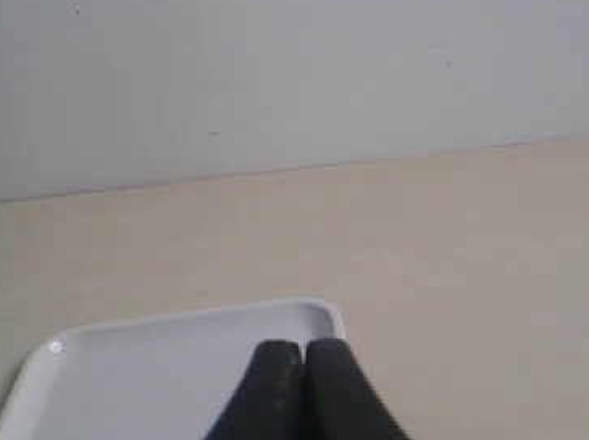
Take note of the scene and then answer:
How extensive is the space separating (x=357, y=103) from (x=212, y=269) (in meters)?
0.202

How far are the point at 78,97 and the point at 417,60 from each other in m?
0.289

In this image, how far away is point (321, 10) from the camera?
0.628 m

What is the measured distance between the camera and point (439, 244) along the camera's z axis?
0.555 metres

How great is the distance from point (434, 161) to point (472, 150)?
37mm

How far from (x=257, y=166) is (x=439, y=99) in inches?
6.68

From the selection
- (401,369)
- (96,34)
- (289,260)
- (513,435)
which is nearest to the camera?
(513,435)

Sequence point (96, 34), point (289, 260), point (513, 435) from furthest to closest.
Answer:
point (96, 34)
point (289, 260)
point (513, 435)

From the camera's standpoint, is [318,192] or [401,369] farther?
[318,192]

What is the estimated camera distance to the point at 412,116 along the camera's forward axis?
675 mm

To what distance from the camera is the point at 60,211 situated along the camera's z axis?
0.695m

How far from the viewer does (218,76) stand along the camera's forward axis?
66.2 centimetres

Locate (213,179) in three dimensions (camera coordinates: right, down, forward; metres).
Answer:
(-0.072, -0.036, 0.711)

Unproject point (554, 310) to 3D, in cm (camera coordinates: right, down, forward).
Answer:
(15.2, 5.3, 47.2)

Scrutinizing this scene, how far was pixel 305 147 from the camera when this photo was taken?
0.694m

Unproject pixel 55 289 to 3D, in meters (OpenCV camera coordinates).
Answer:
(-0.171, 0.049, 0.577)

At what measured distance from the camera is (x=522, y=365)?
1.424ft

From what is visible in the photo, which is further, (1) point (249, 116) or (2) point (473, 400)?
(1) point (249, 116)

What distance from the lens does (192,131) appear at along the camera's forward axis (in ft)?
2.264

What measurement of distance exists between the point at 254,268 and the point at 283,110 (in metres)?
0.172

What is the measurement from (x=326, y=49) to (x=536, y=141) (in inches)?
7.87

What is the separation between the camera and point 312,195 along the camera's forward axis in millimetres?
653

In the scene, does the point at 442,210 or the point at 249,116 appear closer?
the point at 442,210
